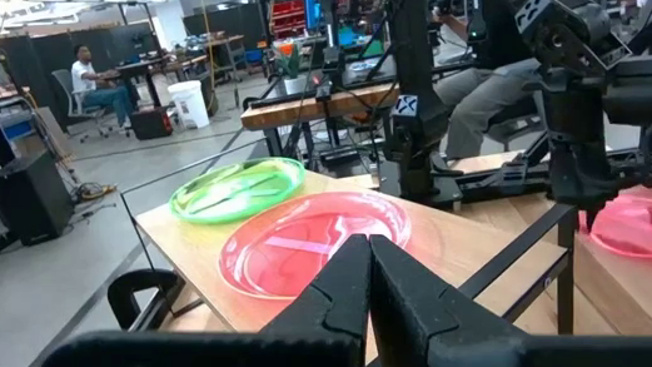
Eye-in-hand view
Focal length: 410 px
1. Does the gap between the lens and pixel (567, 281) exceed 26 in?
No
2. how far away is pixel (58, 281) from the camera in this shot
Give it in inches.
94.3 in
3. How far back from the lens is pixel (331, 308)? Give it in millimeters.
65 mm
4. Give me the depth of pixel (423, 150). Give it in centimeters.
61.7 cm
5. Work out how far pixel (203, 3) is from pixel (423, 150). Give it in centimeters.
486.6 cm
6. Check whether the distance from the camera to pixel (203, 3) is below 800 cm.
Yes
